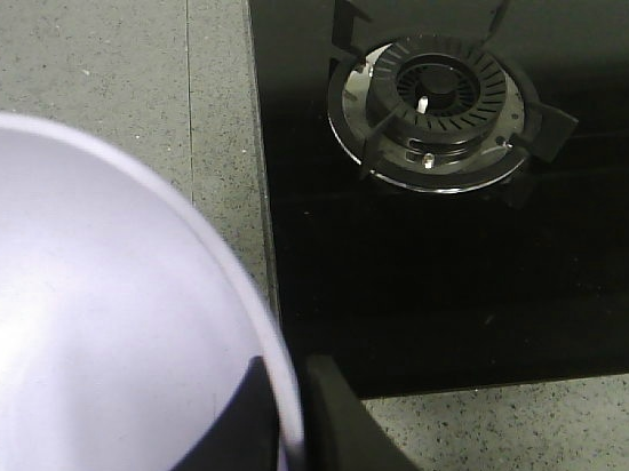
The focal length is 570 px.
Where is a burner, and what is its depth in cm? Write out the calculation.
Position in the image: (434, 114)
Edges: (328, 90), (565, 139)
Apparent size = √((565 − 328)² + (139 − 90)²) = 242 px
Physical size ≈ 19.3 cm
Distance = focal length × physical size ÷ apparent size = 570 × 19.3 ÷ 242 = 45.5 cm
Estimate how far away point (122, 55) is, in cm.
53.3
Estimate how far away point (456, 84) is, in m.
0.46
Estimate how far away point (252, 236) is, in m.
0.44
